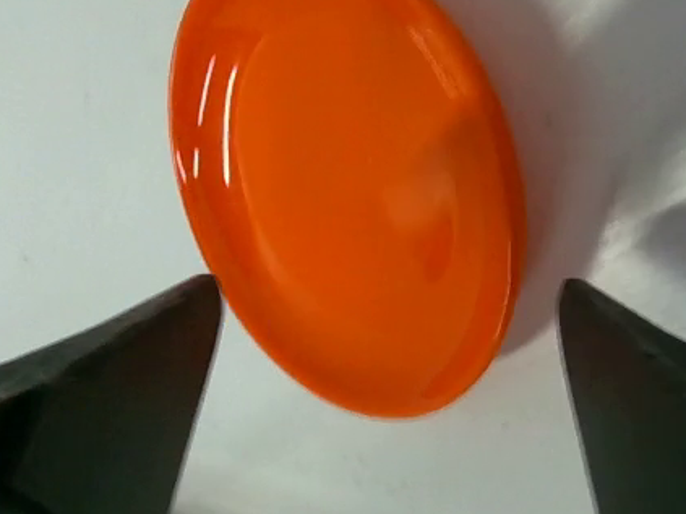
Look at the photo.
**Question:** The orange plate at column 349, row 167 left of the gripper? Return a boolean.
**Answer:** True

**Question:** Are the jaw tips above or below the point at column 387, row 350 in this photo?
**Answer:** Above

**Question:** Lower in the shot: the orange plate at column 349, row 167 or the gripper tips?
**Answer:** The gripper tips

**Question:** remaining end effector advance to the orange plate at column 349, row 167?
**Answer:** 6.2 cm

